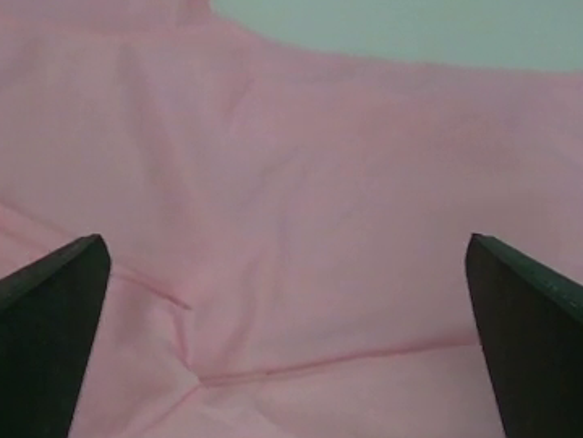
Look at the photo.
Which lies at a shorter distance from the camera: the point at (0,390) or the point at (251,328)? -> the point at (0,390)
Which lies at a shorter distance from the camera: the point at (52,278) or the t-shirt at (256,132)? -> the point at (52,278)
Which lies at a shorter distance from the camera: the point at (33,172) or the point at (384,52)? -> the point at (33,172)
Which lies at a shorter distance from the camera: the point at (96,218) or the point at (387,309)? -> the point at (96,218)
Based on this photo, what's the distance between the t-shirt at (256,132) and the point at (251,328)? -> 115mm
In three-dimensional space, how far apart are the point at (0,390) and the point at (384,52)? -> 391mm
